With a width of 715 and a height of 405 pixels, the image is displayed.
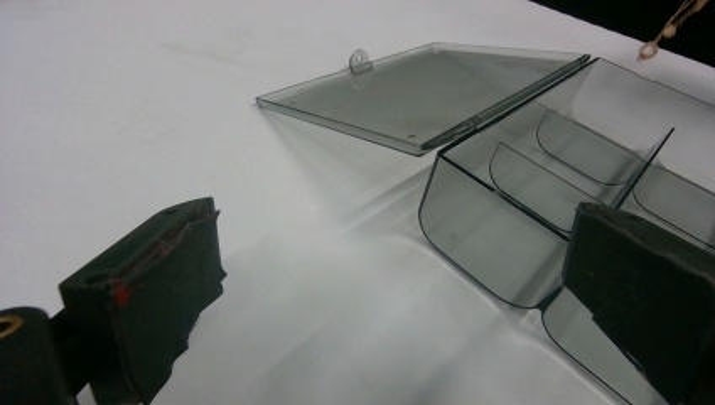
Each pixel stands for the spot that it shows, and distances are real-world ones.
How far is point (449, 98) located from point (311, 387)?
0.212 metres

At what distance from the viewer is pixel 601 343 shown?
132mm

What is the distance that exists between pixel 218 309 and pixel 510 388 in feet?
0.347

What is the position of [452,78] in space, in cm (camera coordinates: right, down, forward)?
(7.4, -9.7, 28.5)

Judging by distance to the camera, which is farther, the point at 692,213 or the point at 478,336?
the point at 692,213

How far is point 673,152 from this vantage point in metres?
0.232

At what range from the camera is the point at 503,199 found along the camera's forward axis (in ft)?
0.408

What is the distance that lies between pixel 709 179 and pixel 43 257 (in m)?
0.352

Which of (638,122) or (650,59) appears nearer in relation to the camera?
(638,122)

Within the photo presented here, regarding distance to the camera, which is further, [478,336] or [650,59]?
[650,59]

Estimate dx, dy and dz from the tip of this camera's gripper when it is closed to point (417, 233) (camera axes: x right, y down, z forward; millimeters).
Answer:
(18, 7, 55)

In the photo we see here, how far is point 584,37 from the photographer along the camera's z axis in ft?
1.331

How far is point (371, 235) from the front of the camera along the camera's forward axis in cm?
16.4

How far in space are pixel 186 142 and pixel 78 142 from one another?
50 mm

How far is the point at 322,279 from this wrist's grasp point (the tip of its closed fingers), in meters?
0.046

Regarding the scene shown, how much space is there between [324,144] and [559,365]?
0.491 ft

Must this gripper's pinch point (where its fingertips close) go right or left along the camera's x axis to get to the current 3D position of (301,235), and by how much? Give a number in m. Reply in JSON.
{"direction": "left", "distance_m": 0.034}

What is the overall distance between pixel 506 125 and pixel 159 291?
165 millimetres

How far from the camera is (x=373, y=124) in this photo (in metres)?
0.224

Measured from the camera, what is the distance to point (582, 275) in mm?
75

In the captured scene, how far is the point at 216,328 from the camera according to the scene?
126 mm

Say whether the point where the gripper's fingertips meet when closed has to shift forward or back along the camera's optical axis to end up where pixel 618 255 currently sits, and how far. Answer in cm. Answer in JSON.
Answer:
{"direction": "back", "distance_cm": 4.7}

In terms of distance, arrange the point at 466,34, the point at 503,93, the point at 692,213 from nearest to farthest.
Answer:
the point at 692,213, the point at 503,93, the point at 466,34

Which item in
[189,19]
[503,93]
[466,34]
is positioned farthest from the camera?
[466,34]

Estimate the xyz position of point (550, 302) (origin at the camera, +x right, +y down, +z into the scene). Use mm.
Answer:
(69, 36, 131)

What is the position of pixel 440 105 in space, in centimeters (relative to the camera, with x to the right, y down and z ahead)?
(5.7, -6.7, 25.2)

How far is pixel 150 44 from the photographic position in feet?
0.851
